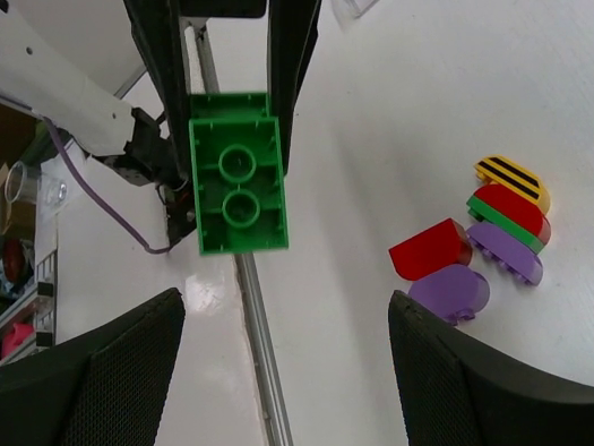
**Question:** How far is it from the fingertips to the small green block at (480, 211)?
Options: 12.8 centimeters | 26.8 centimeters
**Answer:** 26.8 centimeters

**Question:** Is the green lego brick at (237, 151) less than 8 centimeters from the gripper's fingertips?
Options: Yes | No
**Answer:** Yes

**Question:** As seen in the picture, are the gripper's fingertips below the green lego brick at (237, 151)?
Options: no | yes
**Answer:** yes

